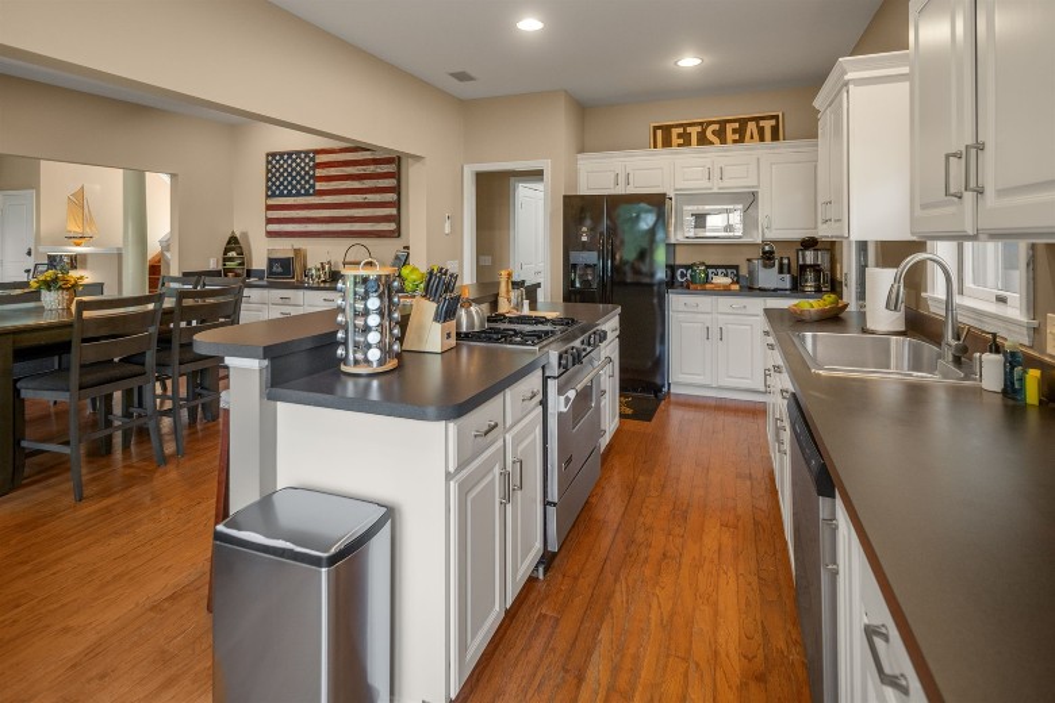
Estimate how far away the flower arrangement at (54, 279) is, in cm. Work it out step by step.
Edges: (30, 280), (85, 280)
Real size ~ 36.1 cm
Apparent size = 85 - 30 = 55 px
Focal length ~ 610 px
Depth = focal length * real size / apparent size = 610 * 36.1 / 55 = 400.4 cm
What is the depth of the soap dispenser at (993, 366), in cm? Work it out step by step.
Edges: (992, 333), (992, 392)
Real size ~ 17.5 cm
Apparent size = 392 - 333 = 59 px
Depth = focal length * real size / apparent size = 610 * 17.5 / 59 = 180.9 cm
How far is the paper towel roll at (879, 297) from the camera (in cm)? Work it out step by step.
Edges: (883, 267), (885, 334)
Real size ~ 32.4 cm
Apparent size = sqrt((885 - 883)**2 + (334 - 267)**2) = 67 px
Depth = focal length * real size / apparent size = 610 * 32.4 / 67 = 295.0 cm
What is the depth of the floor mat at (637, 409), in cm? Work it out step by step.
Edges: (619, 403), (658, 409)
Real size ~ 32.8 cm
Apparent size = sqrt((658 - 619)**2 + (409 - 403)**2) = 39 px
Depth = focal length * real size / apparent size = 610 * 32.8 / 39 = 513.0 cm
